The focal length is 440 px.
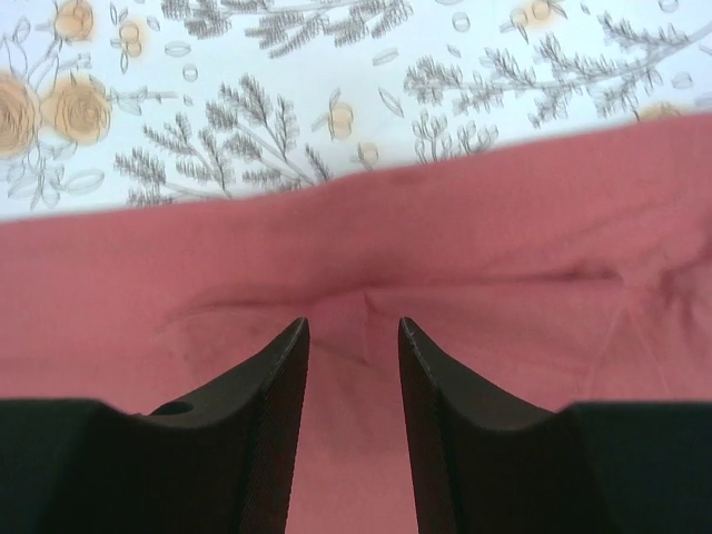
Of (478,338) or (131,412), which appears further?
(131,412)

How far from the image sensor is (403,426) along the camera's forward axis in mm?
199

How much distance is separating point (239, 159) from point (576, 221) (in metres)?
0.147

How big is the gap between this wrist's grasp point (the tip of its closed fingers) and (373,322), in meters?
0.045

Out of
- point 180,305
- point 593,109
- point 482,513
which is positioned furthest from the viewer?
point 180,305

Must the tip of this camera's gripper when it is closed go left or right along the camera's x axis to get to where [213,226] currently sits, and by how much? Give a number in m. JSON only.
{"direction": "left", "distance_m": 0.063}

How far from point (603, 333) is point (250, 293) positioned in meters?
0.158

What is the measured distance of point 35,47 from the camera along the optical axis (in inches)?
7.64

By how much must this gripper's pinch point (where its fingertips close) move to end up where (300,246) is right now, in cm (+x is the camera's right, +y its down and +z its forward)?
(-2.3, -3.0, 4.6)

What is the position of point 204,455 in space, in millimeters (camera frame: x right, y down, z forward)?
(-18, 21, 50)

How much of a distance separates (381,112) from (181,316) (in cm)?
13.0

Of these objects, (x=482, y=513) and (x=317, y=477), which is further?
(x=317, y=477)

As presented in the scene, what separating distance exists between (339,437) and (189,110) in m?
0.164

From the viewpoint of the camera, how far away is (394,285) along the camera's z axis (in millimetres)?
193

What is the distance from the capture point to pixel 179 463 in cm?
4.9

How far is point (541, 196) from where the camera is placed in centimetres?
18.3

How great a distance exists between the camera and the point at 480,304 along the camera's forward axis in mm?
192

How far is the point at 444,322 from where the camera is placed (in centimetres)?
19.3

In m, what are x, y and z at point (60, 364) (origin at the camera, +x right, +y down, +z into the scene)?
(-0.148, 0.046, 0.216)

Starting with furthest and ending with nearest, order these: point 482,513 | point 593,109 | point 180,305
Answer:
point 180,305
point 593,109
point 482,513

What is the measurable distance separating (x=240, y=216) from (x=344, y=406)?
3.90 inches

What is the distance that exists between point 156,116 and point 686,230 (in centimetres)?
23.3

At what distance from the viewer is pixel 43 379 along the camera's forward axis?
21.8 cm

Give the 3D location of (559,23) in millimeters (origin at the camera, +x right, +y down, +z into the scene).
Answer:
(81, -99, 173)

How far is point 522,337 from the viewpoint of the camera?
0.635 ft

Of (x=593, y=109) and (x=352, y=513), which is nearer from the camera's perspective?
(x=593, y=109)

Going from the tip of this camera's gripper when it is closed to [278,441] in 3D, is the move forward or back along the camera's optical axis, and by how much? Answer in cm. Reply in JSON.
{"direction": "back", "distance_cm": 5.6}
